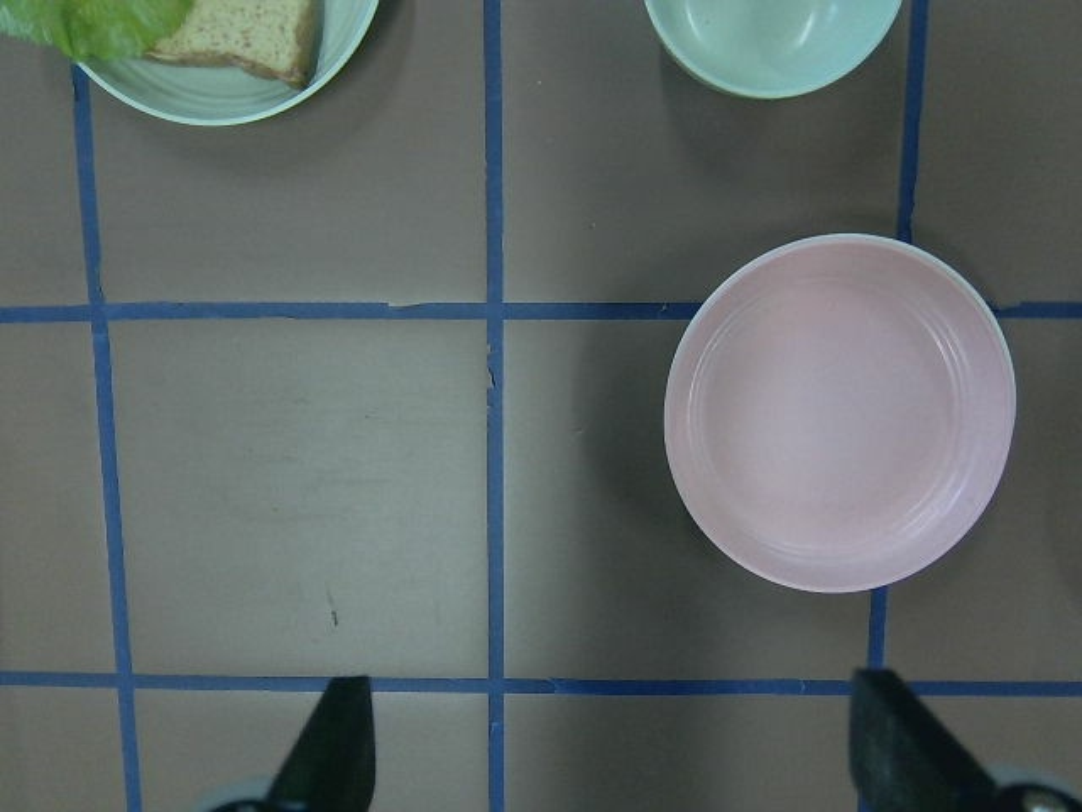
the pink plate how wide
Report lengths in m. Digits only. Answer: 0.200
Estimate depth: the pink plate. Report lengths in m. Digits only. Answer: 0.472
